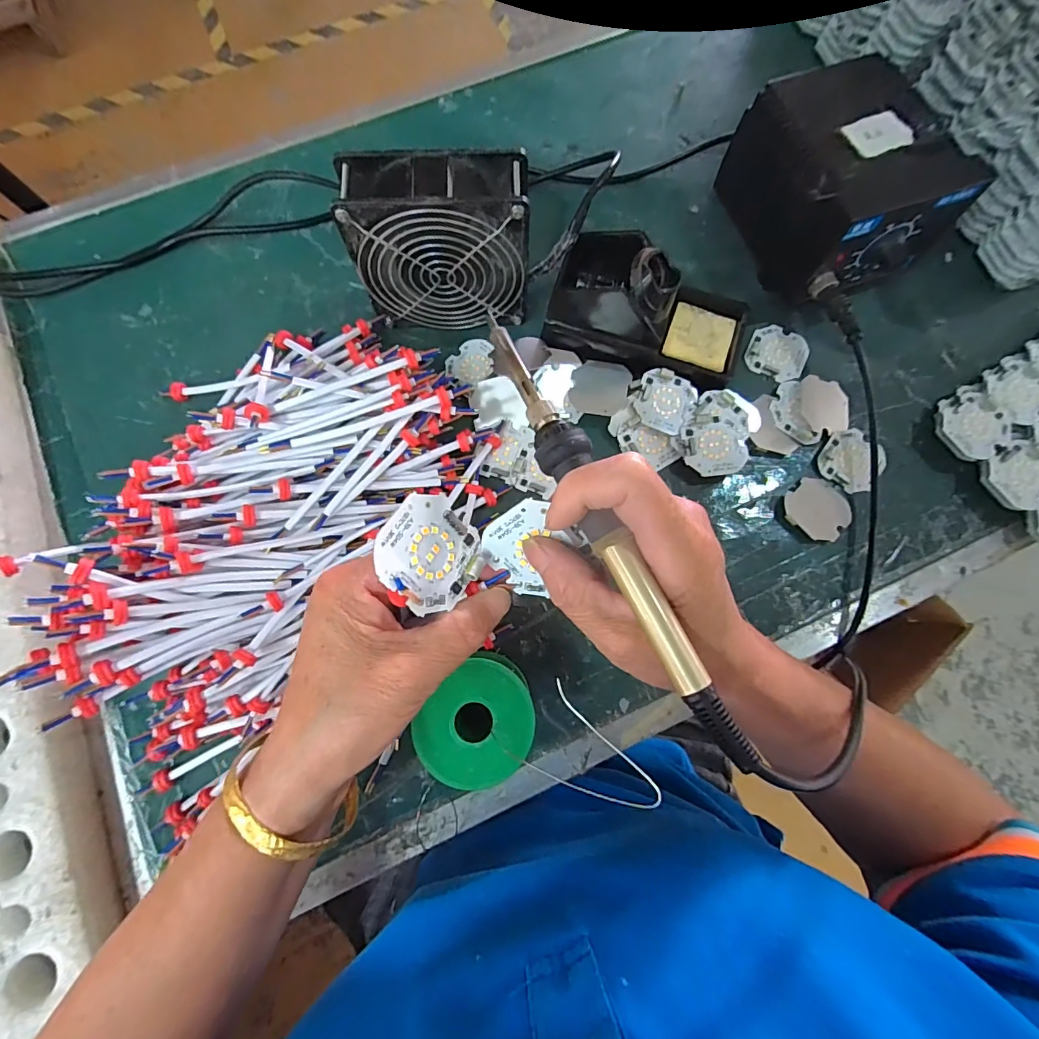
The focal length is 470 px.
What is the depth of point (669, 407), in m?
0.351
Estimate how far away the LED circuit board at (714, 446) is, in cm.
35.5
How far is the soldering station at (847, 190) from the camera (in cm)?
36.9
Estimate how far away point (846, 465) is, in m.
0.357
